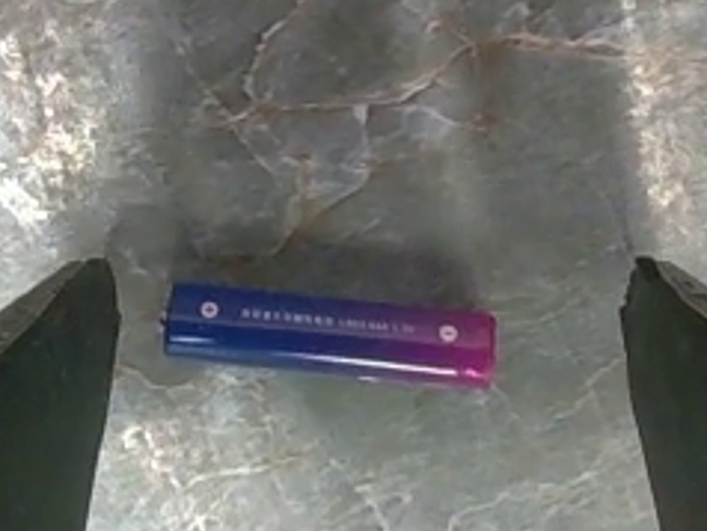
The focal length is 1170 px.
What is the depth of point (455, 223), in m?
0.156
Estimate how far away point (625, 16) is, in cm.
15.0
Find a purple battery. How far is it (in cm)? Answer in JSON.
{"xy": [227, 327], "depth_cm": 15.1}
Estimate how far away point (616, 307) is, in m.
0.159
